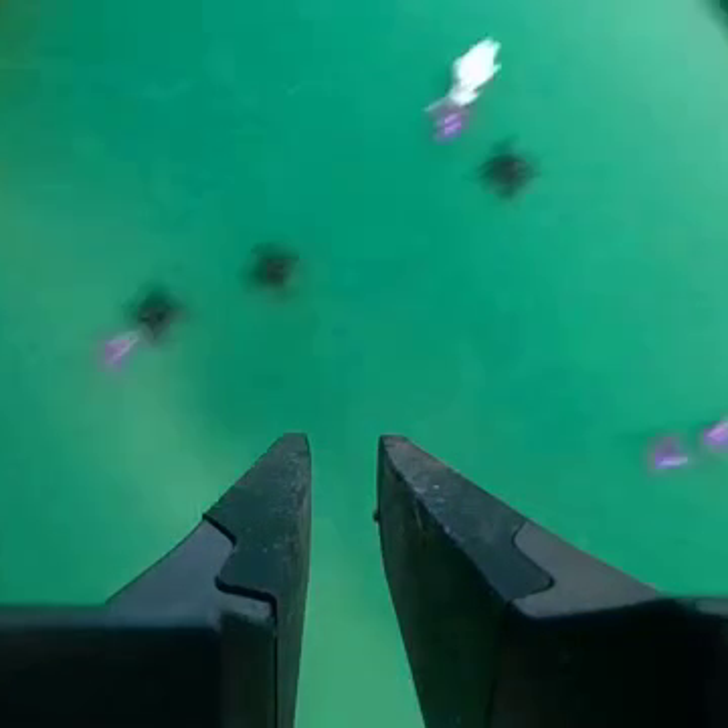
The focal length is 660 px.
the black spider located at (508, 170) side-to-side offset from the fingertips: Right 10.8 cm.
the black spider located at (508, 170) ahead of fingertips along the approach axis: 28.8 cm.
